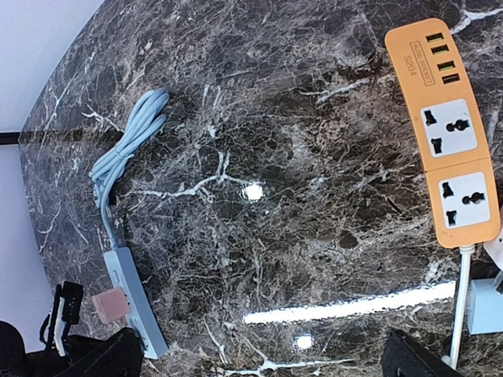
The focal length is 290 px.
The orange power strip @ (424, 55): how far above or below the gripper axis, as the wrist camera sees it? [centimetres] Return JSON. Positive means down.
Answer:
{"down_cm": -11.0}
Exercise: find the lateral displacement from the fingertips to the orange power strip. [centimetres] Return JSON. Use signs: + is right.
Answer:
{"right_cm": 10.9}
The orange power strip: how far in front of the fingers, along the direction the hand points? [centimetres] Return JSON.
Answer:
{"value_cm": 12.3}
